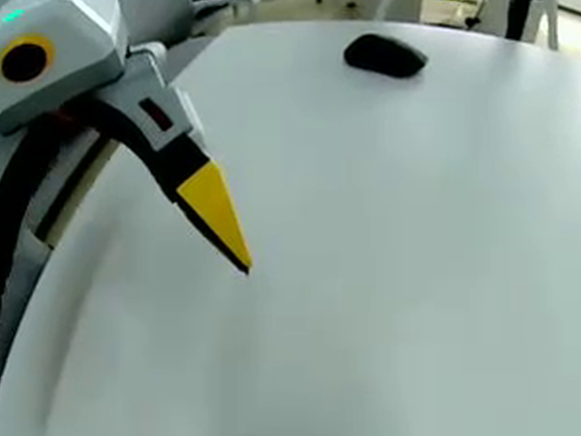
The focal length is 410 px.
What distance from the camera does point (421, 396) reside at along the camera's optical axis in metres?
0.198

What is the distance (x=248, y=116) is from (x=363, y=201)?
174mm

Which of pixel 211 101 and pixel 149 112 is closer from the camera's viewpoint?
pixel 149 112

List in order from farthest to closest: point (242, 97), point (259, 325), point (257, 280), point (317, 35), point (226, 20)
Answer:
point (226, 20) → point (317, 35) → point (242, 97) → point (257, 280) → point (259, 325)

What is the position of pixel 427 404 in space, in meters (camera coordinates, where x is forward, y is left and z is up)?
(0.194, -0.073, -0.099)

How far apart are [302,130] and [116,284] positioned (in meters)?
0.210

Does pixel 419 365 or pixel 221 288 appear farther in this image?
pixel 221 288

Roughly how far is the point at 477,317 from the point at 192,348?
7.03 inches

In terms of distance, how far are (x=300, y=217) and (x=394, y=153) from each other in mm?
107

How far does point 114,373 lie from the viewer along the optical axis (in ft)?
0.775

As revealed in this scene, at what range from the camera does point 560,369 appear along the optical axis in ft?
0.637

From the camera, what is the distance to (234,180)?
1.127 ft

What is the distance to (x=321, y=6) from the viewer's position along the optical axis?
297.9 centimetres

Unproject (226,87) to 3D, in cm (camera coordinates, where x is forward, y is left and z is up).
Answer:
(47.1, 8.0, 15.7)

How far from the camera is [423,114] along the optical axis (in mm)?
389

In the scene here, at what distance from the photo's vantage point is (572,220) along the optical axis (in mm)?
277

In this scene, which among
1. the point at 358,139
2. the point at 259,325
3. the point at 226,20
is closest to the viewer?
the point at 259,325

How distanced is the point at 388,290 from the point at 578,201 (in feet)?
0.651

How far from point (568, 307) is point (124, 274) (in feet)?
1.040

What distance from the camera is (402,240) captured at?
27.7 centimetres

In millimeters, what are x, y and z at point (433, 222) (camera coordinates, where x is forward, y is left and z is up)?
(286, -102, -1)

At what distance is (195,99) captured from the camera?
1.515 ft

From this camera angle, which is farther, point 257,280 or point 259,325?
point 257,280
